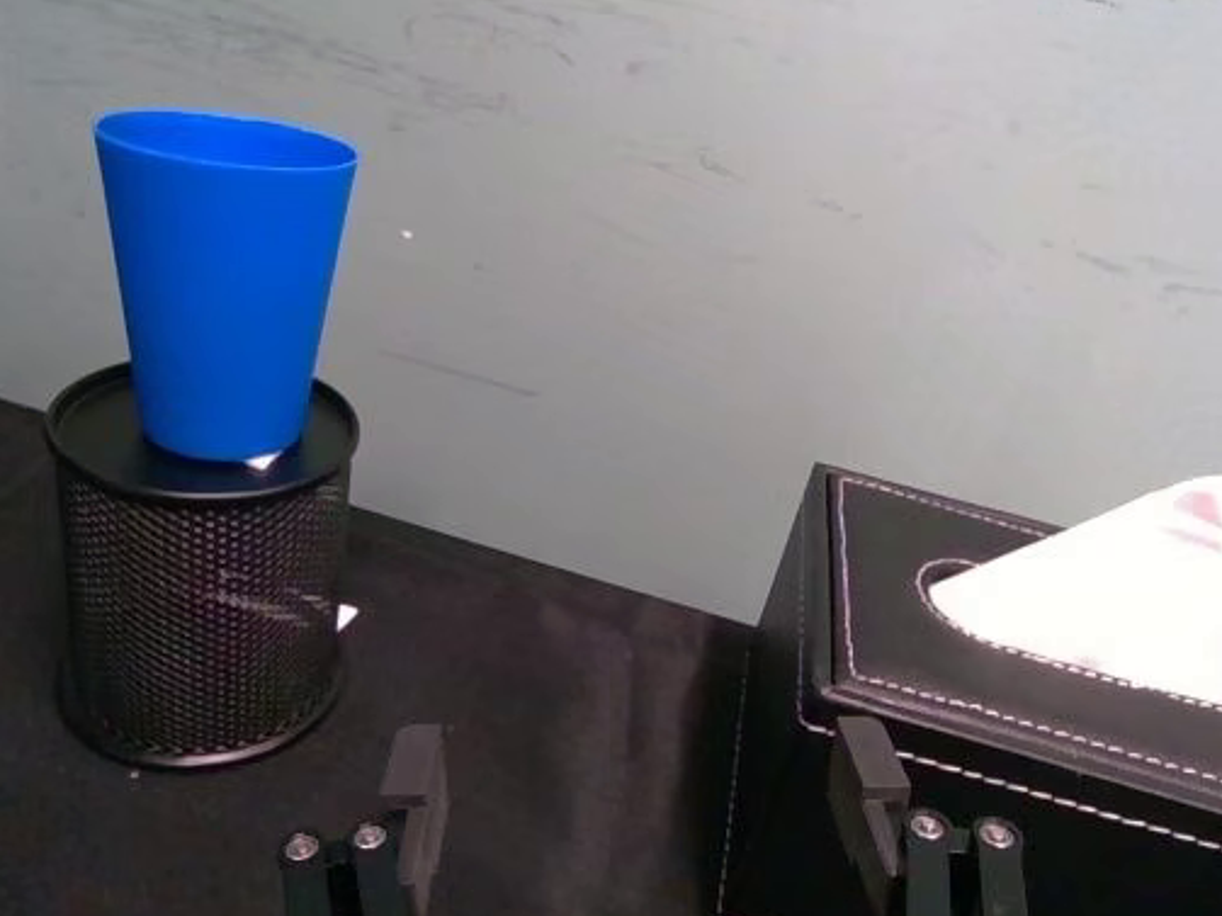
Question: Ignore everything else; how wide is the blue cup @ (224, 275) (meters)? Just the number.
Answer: 0.051

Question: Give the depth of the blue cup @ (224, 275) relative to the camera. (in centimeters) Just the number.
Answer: 22.7

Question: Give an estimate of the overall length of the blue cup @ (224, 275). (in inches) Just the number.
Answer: 3.7

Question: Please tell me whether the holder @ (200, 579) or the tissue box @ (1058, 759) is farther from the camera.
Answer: holder

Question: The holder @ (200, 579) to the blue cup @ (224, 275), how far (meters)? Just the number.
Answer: 0.080

